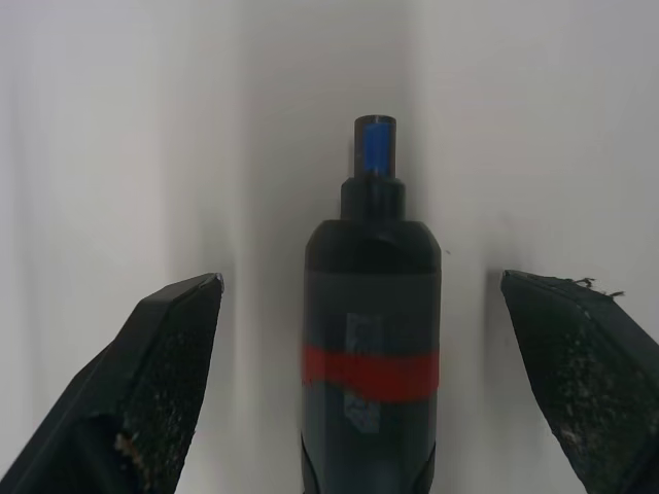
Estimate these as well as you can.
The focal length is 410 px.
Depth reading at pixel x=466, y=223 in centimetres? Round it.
Approx. 11 centimeters.
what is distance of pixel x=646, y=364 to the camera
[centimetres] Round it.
Approx. 6 centimeters.
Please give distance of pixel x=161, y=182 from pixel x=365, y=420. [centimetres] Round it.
Approx. 9 centimeters.
